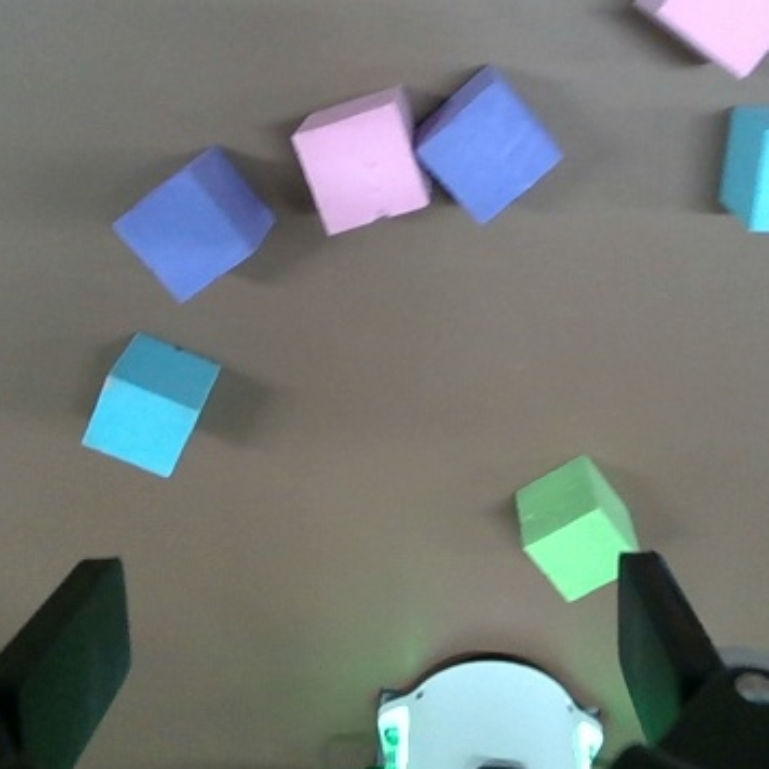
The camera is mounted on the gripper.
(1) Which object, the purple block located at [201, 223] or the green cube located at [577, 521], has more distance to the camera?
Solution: The green cube.
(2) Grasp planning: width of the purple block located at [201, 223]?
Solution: 77 mm.
